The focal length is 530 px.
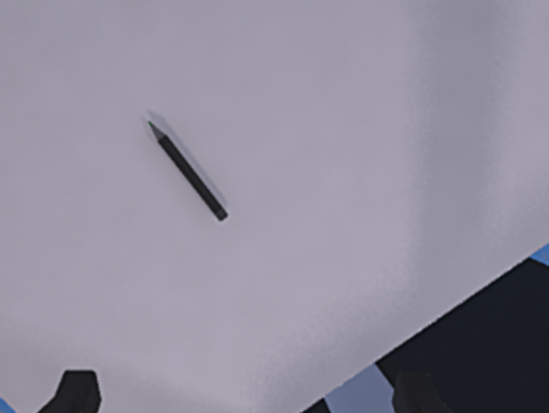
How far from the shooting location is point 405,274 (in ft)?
1.60

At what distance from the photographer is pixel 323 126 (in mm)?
450

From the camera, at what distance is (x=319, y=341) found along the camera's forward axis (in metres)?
0.49

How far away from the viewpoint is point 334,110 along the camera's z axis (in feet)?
1.48

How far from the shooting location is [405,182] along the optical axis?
47.1cm

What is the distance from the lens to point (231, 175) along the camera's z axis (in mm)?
445

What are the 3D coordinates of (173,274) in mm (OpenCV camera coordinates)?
(-87, 58, 451)

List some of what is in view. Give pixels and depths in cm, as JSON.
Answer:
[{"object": "pen", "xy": [189, 173], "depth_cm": 42.9}]

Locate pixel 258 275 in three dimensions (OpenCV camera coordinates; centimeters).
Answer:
(-1.5, 6.1, 46.4)

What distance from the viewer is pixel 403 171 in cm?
46.9

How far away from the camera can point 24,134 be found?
413 mm
